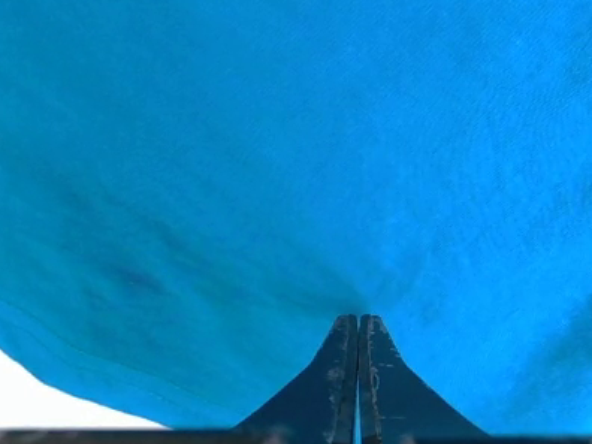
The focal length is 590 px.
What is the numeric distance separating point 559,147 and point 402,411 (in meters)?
0.073

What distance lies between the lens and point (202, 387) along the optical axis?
0.187 meters

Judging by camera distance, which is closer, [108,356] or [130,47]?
[130,47]

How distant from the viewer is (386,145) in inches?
5.16

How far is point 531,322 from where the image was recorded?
150mm

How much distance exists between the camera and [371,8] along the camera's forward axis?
0.381 feet

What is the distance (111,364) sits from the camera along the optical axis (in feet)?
0.616

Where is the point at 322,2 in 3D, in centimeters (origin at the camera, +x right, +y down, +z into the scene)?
(0.5, -4.3, 11.8)

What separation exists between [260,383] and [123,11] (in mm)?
111

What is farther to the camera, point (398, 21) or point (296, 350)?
point (296, 350)

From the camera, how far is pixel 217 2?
4.79 inches

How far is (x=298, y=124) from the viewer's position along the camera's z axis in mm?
133

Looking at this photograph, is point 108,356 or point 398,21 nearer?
point 398,21

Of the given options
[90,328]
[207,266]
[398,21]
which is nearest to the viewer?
[398,21]

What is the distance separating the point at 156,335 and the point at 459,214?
0.097 metres

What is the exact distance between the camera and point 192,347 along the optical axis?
0.582 ft

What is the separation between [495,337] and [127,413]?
12.1 centimetres

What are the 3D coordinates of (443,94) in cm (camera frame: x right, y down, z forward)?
(3.1, -2.7, 12.2)

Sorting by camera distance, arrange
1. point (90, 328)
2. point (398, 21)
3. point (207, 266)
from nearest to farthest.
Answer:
point (398, 21)
point (207, 266)
point (90, 328)

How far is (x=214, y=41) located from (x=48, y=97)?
4.3 centimetres

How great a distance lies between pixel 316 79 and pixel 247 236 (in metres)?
0.046

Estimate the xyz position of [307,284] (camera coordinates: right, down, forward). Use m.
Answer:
(0.003, 0.017, 0.157)

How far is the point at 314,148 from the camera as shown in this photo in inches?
5.31
